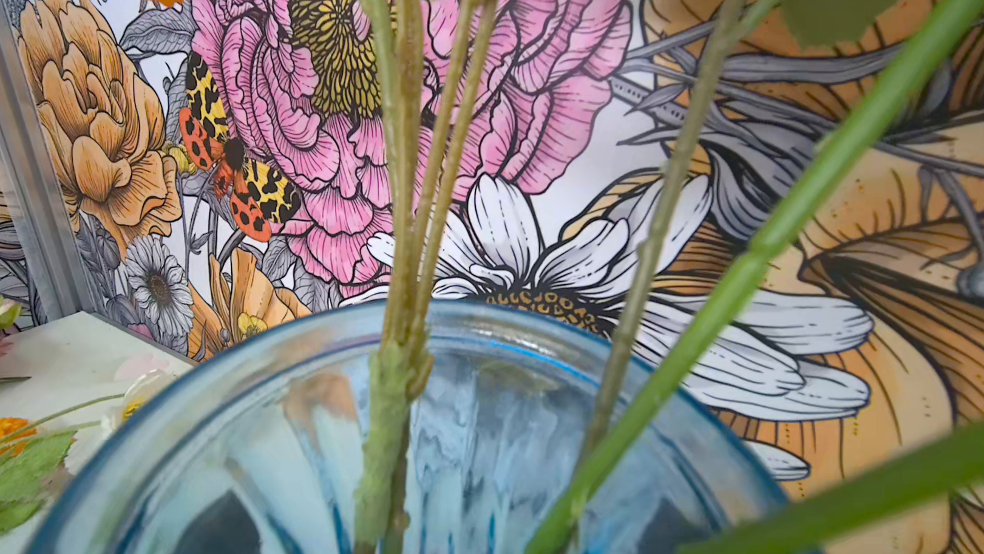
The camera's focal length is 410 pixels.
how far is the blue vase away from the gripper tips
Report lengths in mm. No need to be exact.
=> 51mm.
